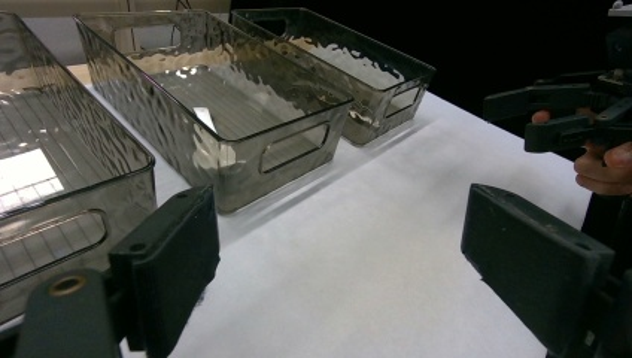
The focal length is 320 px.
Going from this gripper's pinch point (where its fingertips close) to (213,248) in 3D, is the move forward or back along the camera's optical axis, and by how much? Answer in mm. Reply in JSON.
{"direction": "back", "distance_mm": 17}

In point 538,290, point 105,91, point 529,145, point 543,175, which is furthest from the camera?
point 543,175

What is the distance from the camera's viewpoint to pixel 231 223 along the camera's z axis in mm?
266

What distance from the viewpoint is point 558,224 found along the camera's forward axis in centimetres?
6.9

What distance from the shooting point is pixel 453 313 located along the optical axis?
0.25 meters

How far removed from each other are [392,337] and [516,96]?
0.805ft

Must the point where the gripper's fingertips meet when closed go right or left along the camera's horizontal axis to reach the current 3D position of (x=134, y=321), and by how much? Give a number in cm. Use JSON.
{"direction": "left", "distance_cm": 4.7}

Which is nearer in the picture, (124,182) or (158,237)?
(158,237)

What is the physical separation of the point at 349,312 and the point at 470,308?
10.1cm

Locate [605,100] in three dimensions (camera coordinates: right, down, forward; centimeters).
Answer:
(23.9, -6.5, 26.5)

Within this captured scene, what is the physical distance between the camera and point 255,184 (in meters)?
0.27

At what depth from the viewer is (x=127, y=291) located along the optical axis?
6.5 centimetres

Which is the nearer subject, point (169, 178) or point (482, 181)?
point (169, 178)

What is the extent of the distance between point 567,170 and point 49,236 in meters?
0.60

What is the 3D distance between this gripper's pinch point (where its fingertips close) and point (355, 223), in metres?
0.19

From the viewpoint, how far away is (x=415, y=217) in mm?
321

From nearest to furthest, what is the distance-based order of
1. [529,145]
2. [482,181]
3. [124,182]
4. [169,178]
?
[124,182]
[529,145]
[169,178]
[482,181]

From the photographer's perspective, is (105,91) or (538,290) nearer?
(538,290)

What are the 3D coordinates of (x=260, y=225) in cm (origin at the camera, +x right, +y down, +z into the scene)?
(-4.7, 3.9, 27.0)

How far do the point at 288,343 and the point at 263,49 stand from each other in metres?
0.31

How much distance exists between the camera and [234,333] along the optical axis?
0.20 metres

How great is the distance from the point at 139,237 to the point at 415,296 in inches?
9.02

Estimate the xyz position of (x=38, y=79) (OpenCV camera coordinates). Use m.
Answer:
(-0.290, -0.104, 0.334)

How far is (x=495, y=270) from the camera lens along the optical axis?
0.08m

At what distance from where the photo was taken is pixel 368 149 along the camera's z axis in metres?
0.39

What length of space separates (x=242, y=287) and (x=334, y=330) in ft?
0.23

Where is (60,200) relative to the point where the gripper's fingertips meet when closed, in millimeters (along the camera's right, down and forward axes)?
(-135, 3, 44)
